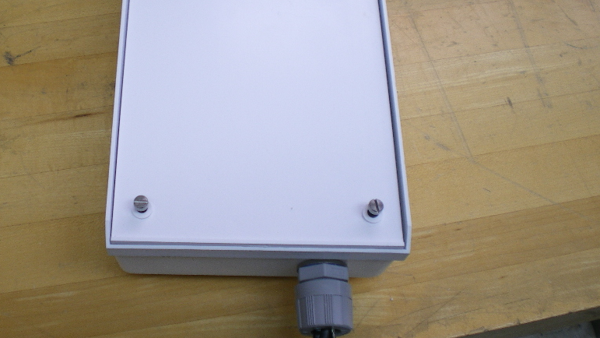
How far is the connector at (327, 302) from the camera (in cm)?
49.7
